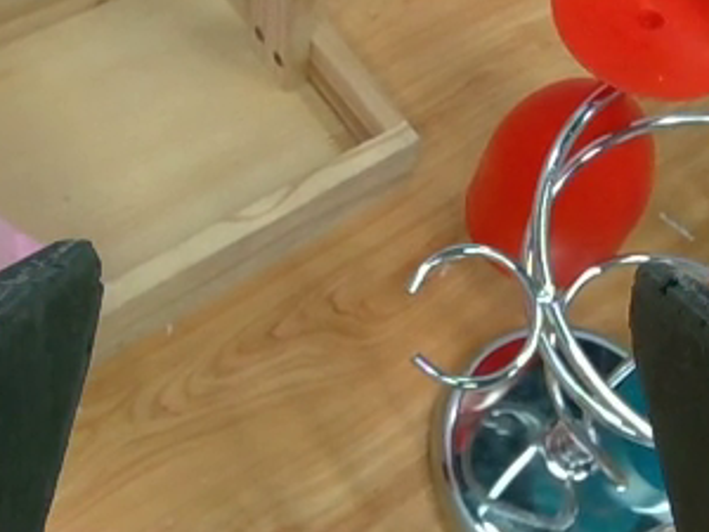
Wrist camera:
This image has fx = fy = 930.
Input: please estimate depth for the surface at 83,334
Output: ~146mm
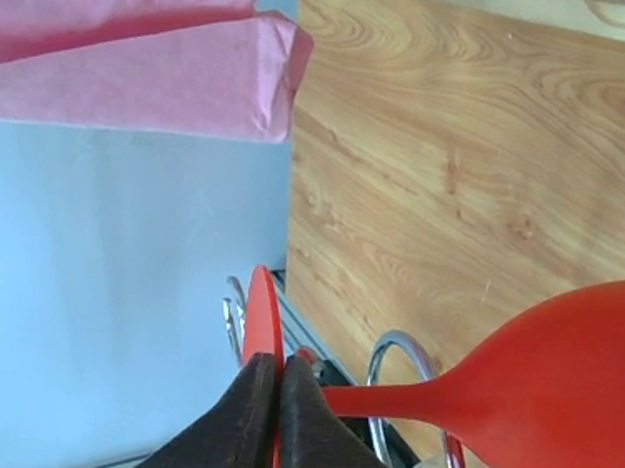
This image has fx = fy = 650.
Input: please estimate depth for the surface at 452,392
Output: ~180mm
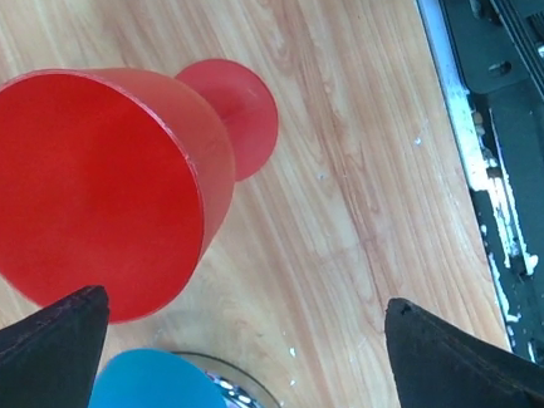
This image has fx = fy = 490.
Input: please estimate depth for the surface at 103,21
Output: ~298mm
